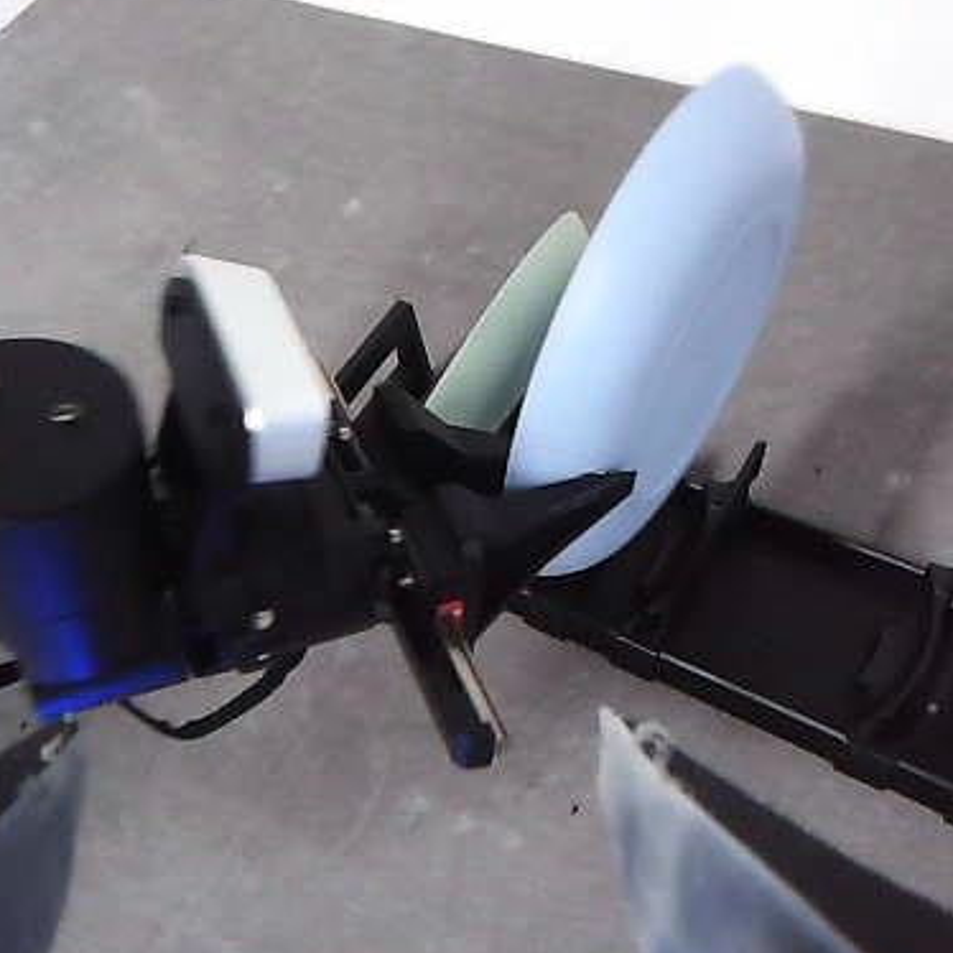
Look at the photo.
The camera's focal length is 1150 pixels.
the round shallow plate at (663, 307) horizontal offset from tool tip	Right: 9.4 centimeters
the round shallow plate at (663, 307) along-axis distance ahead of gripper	24.3 centimeters
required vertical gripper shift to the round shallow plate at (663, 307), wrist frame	Up: 0.7 centimeters
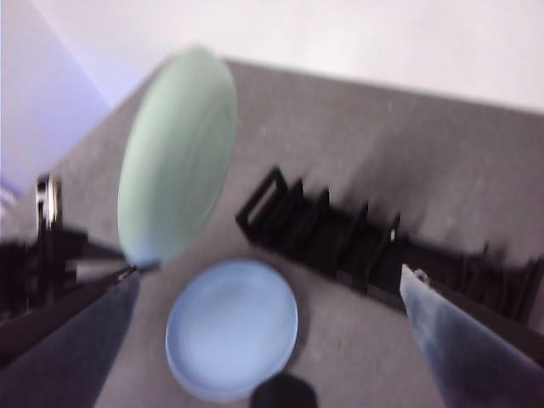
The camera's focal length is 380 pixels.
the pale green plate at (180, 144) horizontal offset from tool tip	Left: 8.1 centimeters
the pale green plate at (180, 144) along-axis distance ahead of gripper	20.1 centimeters
